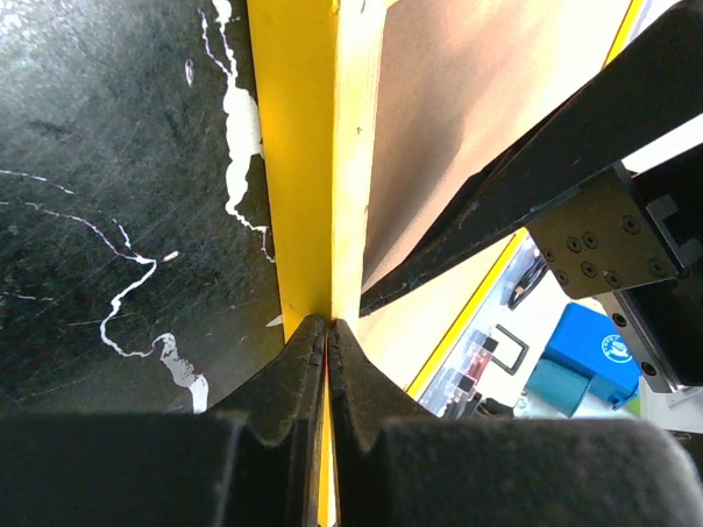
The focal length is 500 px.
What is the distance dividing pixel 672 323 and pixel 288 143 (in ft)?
0.497

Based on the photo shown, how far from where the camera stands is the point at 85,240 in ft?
0.268

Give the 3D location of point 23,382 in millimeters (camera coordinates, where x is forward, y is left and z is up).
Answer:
(84, 57, -21)

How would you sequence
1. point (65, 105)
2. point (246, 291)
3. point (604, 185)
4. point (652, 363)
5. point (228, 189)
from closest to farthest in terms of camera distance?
1. point (65, 105)
2. point (228, 189)
3. point (246, 291)
4. point (604, 185)
5. point (652, 363)

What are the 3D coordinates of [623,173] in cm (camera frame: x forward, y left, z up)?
(15.0, -8.0, 2.6)

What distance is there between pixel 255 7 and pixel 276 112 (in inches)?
0.78

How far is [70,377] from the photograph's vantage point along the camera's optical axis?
0.093m

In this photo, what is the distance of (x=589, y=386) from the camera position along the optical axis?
2807mm

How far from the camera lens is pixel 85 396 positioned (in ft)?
0.326

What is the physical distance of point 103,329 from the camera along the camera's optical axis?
9.5cm

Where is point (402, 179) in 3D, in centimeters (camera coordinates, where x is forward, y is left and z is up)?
(17.3, -1.7, 2.9)

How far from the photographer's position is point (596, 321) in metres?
2.854

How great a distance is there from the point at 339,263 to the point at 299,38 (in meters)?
0.056

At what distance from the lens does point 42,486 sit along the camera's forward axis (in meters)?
0.030

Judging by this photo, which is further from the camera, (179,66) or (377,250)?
(377,250)

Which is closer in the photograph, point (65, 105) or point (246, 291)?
point (65, 105)

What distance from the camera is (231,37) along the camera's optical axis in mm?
88

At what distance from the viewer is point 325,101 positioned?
92 millimetres

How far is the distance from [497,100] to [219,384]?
16.3 cm

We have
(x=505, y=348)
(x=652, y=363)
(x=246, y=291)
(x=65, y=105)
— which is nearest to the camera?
(x=65, y=105)

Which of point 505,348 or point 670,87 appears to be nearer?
point 670,87

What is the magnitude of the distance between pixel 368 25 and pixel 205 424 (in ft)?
0.254

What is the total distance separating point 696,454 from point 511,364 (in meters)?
2.530
